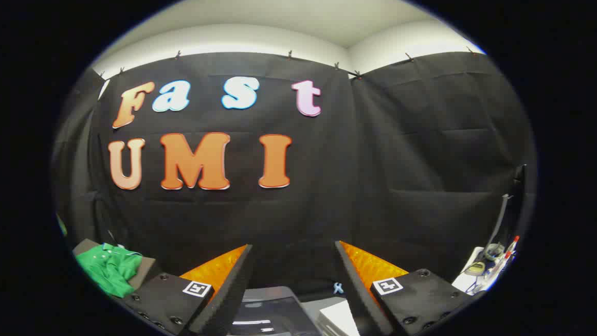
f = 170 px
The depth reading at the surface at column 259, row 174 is 876 mm.
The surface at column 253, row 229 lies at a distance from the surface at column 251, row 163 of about 417 mm.
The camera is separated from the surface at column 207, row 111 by 789 mm.
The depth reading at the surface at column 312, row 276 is 977 mm.
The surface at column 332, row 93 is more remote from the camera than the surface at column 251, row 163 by 209 mm.
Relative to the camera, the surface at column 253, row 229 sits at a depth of 853 mm.
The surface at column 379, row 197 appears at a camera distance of 927 mm.
